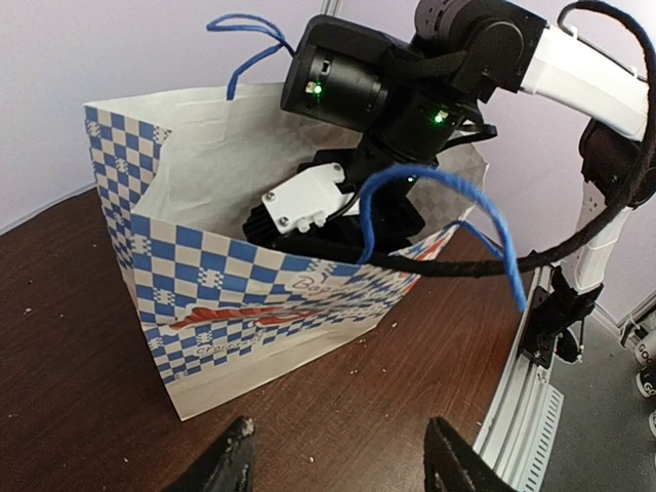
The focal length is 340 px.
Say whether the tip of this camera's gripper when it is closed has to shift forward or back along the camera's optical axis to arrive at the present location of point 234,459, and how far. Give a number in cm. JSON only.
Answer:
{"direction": "back", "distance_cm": 2.0}

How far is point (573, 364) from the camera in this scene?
512 millimetres

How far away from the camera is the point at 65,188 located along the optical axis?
0.464 m

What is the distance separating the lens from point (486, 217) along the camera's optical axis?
0.731 metres

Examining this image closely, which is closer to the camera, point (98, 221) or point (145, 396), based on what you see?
point (145, 396)

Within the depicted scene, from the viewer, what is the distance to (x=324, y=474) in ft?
1.029

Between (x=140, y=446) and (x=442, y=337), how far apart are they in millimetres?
418

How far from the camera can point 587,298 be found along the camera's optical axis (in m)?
0.444

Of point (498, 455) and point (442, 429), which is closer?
point (442, 429)

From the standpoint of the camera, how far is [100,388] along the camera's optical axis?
29.9 cm

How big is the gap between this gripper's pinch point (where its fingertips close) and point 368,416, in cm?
31.3

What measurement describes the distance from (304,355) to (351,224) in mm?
188

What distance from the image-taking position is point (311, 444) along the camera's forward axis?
1.094ft

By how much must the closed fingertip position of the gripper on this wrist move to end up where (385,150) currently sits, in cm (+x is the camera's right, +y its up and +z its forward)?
(3.4, 12.9, 14.3)

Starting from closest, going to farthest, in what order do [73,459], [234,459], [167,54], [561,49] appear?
1. [234,459]
2. [561,49]
3. [73,459]
4. [167,54]

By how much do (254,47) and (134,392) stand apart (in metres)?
0.677

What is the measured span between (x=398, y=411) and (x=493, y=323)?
0.827 ft

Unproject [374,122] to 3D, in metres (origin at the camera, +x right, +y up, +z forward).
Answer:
(0.026, 0.094, 0.229)

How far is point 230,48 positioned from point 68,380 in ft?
2.086

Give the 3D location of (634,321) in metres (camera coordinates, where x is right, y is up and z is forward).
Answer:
(0.703, -0.153, 0.595)

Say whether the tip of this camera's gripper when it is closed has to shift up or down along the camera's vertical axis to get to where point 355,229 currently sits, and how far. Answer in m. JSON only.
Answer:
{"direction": "up", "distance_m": 0.074}

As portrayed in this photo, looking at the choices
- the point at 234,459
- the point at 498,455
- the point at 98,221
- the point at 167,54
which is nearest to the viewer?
the point at 234,459

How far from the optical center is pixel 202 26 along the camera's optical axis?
0.499 meters

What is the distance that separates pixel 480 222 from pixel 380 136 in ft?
1.908

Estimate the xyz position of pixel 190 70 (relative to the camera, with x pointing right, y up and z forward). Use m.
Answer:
(-0.277, 0.350, 0.545)

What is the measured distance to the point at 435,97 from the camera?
198 millimetres

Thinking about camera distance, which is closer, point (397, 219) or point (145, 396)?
point (397, 219)
